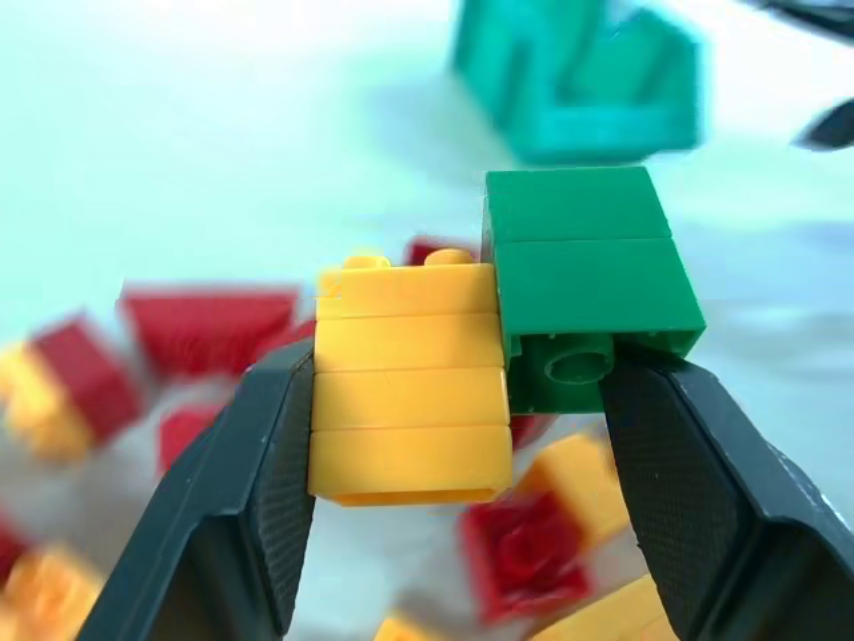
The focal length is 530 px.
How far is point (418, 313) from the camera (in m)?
0.10
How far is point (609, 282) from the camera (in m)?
0.09
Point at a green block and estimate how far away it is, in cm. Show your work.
Position in the image: (597, 203)
Edge pixels: (485, 208), (659, 201)
Apparent span = sqrt((659 - 485)^2 + (208 - 201)^2) = 174 px
Physical span ≈ 3.3 cm
Depth = focal length * physical span / apparent span = 530 * 3.3 / 174 = 10.1 cm
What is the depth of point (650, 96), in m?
0.29
